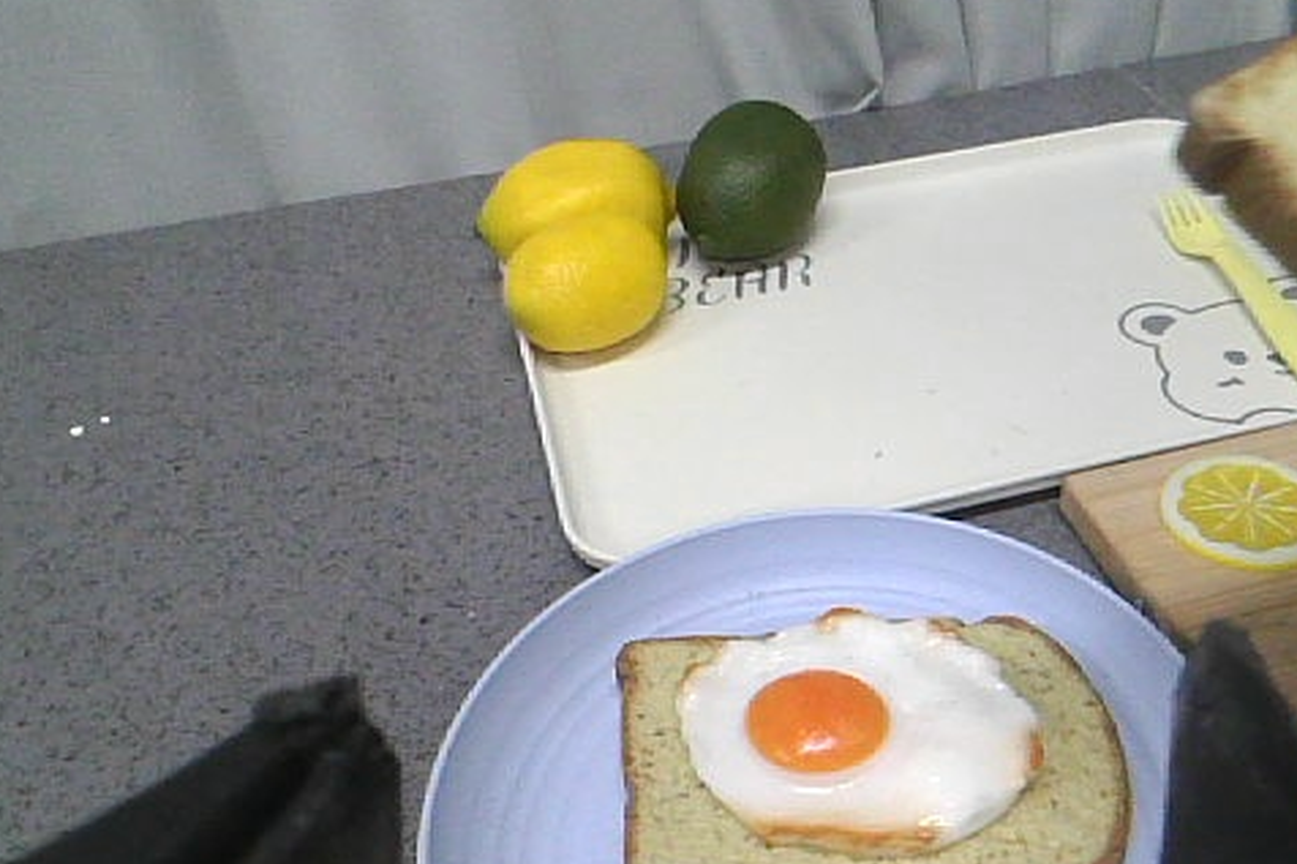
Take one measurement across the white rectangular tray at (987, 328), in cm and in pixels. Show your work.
True size ~ 31.3 cm
Edges: (537, 417), (1211, 272)
Apparent size = sqrt((1211 - 537)**2 + (417 - 272)**2) = 689 px
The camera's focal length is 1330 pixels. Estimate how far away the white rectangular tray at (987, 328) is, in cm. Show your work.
Distance = focal length * true size / apparent size = 1330 * 31.3 / 689 = 60.4 cm
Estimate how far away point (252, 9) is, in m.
0.651
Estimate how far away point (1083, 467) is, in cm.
49.5
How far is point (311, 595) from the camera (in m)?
0.479
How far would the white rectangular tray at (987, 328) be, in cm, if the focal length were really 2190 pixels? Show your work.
Distance = focal length * true size / apparent size = 2190 * 31.3 / 689 = 99.5 cm
